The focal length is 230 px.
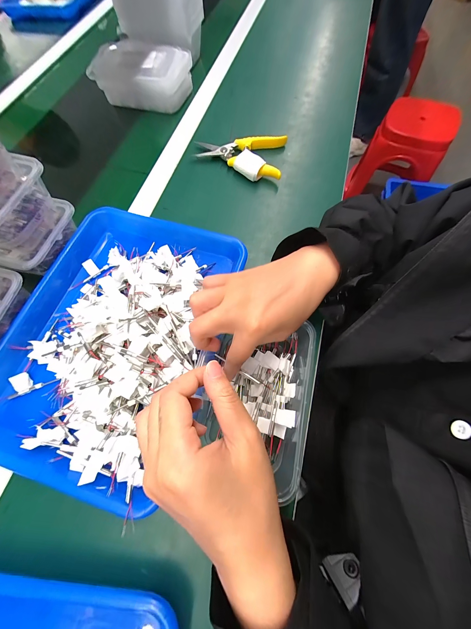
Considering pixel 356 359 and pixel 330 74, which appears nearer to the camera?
pixel 356 359

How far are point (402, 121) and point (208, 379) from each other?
4.318 ft

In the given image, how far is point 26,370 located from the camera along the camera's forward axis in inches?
11.01

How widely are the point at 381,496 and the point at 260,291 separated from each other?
188 millimetres

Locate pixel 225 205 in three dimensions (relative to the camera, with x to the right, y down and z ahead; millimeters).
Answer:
(-21, -219, 464)

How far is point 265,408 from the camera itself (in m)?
0.241

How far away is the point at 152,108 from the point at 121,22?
214mm

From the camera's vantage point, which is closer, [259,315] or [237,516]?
[237,516]

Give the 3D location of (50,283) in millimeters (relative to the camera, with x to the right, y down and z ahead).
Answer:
(-276, -47, 343)

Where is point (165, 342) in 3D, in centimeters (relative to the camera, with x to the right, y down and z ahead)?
(-7.6, 3.0, 25.0)

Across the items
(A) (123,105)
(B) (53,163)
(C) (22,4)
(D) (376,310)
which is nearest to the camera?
(D) (376,310)

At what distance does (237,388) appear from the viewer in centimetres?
26.9

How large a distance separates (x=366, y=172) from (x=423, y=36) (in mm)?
780

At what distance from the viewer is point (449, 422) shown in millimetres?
174

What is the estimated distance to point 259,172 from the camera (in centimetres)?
38.7

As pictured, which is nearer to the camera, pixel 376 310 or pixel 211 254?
pixel 376 310

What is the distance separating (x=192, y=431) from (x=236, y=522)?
0.170 ft

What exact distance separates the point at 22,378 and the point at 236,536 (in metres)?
0.300

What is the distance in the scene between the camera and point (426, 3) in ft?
3.310

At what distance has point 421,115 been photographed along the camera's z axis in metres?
0.911

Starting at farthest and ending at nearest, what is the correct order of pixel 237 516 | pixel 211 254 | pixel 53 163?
pixel 53 163, pixel 211 254, pixel 237 516

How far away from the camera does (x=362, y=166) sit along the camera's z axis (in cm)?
105.5

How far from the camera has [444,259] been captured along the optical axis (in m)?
0.160
